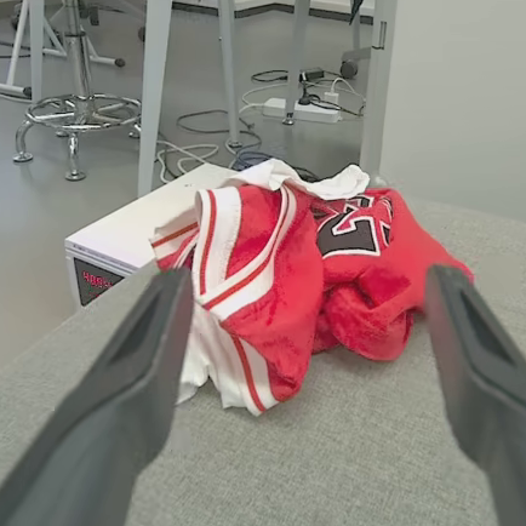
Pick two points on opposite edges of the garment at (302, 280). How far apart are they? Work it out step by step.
Physical span ≈ 11.4 cm
Opposite edges: (255, 165), (330, 348)
Apparent span = sqrt((330 - 255)^2 + (348 - 165)^2) = 198 px
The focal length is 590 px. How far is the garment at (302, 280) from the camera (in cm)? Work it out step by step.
Depth = focal length * physical span / apparent span = 590 * 11.4 / 198 = 34.0 cm
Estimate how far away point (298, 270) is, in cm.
33.6
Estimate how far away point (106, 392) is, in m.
0.077
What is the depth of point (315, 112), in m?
1.850
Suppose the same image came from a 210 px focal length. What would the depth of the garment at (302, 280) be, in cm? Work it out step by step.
Depth = focal length * physical span / apparent span = 210 * 11.4 / 198 = 12.1 cm
